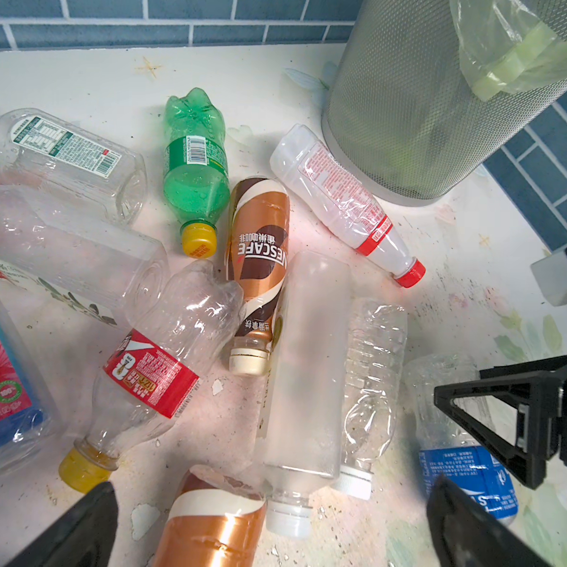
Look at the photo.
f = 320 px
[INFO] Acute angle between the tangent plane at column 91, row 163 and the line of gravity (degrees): 89 deg
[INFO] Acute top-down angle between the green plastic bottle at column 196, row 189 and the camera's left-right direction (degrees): 82 deg
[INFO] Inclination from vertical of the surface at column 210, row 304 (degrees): 87 deg
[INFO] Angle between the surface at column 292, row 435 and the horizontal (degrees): 16 deg
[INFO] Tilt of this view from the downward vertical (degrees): 34 deg
